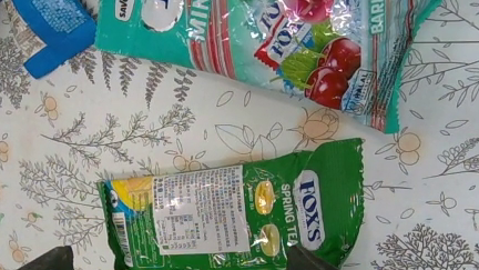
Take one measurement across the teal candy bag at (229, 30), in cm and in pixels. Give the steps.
Real size ≈ 16.6 cm
Opposite edges: (98, 30), (415, 30)
Size in the image = 415 - 98 = 317 px
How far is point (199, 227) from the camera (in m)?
0.26
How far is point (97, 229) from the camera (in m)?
0.32
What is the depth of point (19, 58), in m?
0.30
